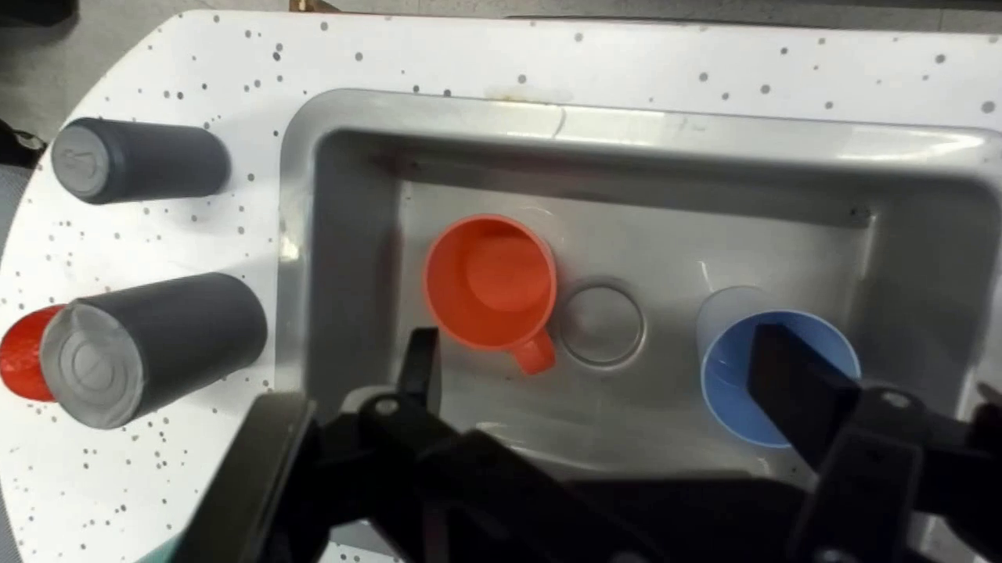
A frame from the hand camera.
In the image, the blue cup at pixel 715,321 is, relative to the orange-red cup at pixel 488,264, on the right.
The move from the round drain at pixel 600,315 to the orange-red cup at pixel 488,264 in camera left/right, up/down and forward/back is 54 millimeters to the left, 25 millimeters up and 5 millimeters forward.
